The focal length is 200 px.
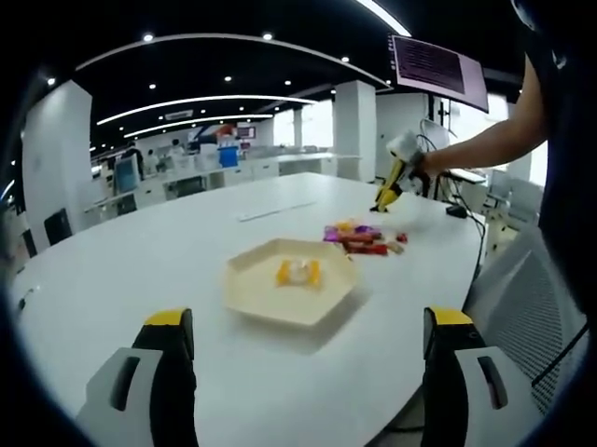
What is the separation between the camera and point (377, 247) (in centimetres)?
39.8

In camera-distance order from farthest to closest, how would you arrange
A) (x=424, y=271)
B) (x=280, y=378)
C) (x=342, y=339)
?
(x=424, y=271) > (x=342, y=339) > (x=280, y=378)

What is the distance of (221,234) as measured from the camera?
0.500 metres

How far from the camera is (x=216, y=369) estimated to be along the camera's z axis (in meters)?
0.164

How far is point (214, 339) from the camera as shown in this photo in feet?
0.668

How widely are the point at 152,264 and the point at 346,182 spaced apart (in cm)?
101.1

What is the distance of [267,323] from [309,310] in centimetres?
6.0

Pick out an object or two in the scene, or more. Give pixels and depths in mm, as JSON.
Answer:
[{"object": "white desk", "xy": [140, 251], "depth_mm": 397}, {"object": "hexagonal container", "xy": [291, 281], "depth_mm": 312}]

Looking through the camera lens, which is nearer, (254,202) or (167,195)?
(254,202)

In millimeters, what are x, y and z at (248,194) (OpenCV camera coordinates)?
(-277, -154, 903)

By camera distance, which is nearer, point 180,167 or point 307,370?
point 307,370

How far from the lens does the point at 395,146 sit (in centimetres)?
41.2

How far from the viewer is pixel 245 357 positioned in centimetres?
18.6

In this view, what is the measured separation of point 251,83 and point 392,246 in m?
5.211

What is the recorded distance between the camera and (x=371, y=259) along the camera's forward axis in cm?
37.4

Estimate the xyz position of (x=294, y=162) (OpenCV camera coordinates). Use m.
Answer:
(-0.201, -1.034, 3.068)

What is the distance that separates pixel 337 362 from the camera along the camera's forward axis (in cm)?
18.1

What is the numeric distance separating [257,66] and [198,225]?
415.0 cm
